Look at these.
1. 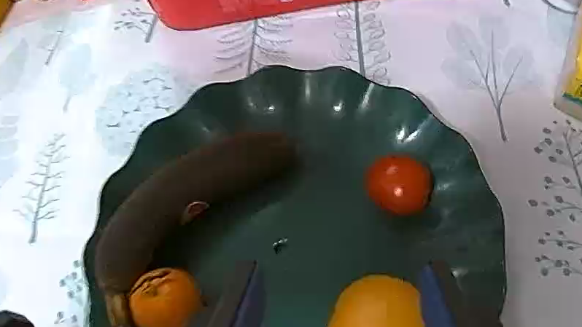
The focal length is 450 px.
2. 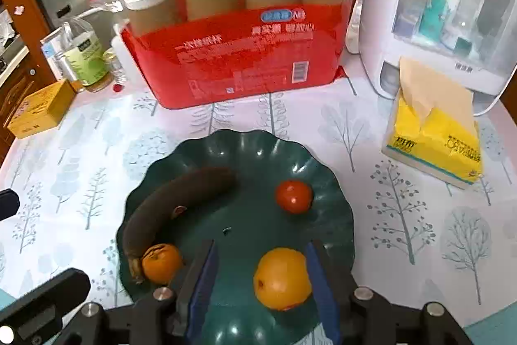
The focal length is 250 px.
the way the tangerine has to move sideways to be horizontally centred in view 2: right.
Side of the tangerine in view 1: left.
